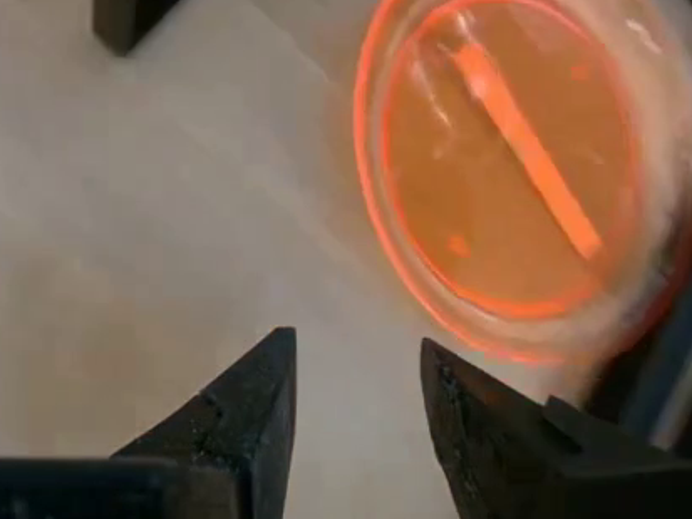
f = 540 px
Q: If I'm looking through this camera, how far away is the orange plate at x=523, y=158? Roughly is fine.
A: 22 centimeters.
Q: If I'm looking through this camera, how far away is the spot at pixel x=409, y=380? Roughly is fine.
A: 20 centimeters.
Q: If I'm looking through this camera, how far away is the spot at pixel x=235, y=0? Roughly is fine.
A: 17 centimeters.
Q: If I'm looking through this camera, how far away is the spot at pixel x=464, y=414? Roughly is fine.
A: 8 centimeters.
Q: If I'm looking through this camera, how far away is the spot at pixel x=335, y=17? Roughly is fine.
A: 18 centimeters.
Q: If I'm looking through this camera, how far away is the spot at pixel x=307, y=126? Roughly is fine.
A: 18 centimeters.
